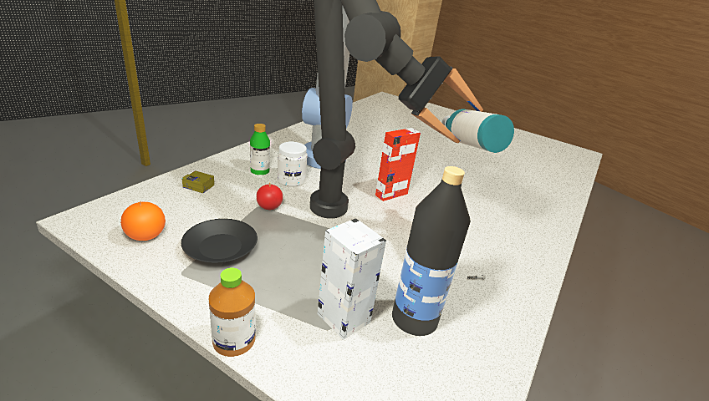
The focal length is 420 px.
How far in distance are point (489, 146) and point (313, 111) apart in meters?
0.58

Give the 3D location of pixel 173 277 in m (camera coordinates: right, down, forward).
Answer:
(-0.347, 0.148, 0.798)

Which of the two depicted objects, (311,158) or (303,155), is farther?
(311,158)

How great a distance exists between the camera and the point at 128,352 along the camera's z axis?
1401 millimetres

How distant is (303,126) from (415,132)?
571 mm

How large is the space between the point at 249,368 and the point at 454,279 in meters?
0.46

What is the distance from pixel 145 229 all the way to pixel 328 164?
40.7 centimetres

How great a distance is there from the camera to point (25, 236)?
1836 mm

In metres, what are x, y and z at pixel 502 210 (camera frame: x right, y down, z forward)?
(0.414, 0.027, 1.168)

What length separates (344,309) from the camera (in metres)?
0.69

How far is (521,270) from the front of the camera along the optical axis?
0.94 metres

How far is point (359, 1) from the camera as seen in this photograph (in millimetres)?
705

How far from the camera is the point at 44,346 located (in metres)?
1.39

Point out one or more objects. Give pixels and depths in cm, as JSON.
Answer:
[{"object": "box", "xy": [198, 181], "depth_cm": 105.2}, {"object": "jar", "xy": [292, 164], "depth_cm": 110.1}, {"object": "bottle", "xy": [260, 150], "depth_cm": 114.0}]

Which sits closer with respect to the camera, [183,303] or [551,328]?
[183,303]

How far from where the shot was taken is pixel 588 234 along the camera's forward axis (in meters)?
2.40

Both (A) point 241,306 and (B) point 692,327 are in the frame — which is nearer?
(A) point 241,306

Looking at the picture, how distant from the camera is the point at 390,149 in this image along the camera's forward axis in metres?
1.06
